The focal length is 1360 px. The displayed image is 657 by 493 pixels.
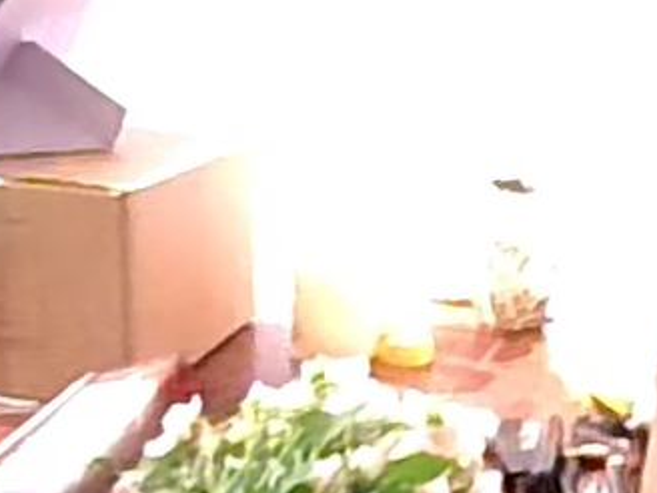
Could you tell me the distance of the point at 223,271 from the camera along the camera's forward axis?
1273 mm

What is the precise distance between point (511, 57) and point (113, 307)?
0.51 m

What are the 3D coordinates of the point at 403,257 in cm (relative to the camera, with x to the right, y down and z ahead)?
(7.3, 1.0, 132.1)

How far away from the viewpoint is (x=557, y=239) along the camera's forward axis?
4.345ft

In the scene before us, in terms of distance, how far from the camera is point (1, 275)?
1.12 m

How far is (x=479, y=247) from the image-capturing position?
1.33 m

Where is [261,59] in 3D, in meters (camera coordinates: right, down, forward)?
(-0.066, -0.186, 1.338)

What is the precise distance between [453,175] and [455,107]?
0.07 meters

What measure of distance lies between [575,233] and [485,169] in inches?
4.31

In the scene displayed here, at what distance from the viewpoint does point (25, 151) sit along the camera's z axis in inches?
49.35

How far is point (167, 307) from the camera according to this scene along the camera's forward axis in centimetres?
116.6

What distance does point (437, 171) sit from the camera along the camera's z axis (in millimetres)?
1350

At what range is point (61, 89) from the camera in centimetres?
126.4

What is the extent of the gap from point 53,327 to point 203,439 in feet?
0.75

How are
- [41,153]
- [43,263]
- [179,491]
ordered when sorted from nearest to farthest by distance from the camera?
[179,491]
[43,263]
[41,153]

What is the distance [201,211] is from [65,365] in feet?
0.61

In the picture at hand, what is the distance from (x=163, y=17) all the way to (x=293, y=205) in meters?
0.22

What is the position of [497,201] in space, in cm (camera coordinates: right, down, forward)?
(16.8, -4.5, 134.2)

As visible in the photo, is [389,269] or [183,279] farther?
[389,269]

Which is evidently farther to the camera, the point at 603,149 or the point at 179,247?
the point at 603,149

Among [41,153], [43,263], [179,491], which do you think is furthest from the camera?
[41,153]

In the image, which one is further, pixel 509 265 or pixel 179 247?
pixel 509 265

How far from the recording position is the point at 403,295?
1.31 m
